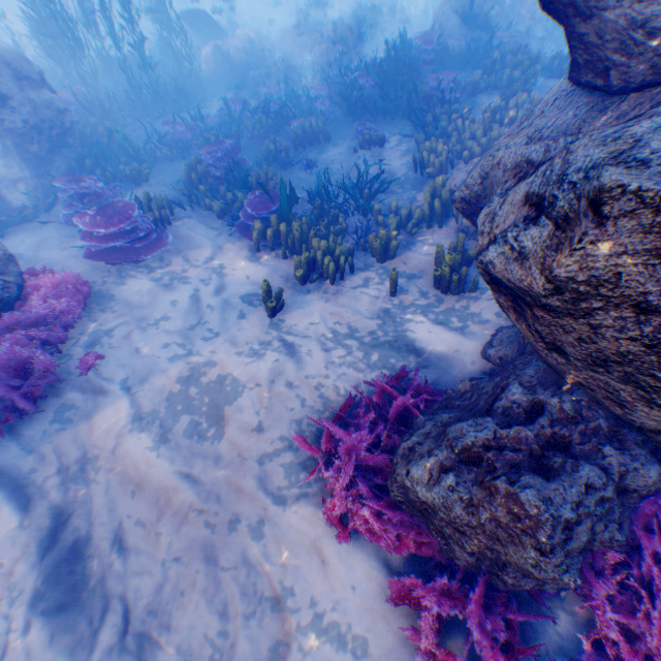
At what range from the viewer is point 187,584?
11.7 feet

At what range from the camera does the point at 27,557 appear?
3.75m

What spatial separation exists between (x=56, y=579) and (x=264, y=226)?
6239 mm

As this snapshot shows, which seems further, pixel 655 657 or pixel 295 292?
pixel 295 292

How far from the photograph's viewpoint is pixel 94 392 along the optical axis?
4734 millimetres

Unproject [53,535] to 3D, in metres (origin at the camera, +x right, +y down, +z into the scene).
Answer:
(-3.23, 2.38, 3.84)

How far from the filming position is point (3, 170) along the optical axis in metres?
7.27

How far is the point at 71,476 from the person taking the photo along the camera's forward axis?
4129 mm

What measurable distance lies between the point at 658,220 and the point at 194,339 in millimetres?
5433

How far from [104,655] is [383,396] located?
159 inches

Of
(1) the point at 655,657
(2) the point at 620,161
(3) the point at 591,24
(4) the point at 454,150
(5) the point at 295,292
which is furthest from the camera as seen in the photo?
(4) the point at 454,150

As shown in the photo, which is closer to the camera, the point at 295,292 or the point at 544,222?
the point at 544,222

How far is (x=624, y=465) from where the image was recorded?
2.61 meters

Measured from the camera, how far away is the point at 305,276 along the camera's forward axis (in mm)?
6191

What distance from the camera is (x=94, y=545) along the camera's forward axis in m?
3.79

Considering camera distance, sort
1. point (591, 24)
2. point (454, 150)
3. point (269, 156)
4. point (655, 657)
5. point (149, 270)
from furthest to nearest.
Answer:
1. point (269, 156)
2. point (454, 150)
3. point (149, 270)
4. point (591, 24)
5. point (655, 657)

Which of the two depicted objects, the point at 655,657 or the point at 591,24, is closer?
the point at 655,657

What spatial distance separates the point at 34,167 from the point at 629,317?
463 inches

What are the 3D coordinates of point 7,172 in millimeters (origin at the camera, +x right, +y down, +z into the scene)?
(-7156, -3492, 7328)

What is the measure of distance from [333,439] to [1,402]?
4.68 meters

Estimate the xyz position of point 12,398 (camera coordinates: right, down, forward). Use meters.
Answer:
(-4.22, 0.90, 4.39)

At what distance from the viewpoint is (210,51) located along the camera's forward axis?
642 inches

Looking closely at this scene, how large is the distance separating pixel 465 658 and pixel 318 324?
14.1 feet
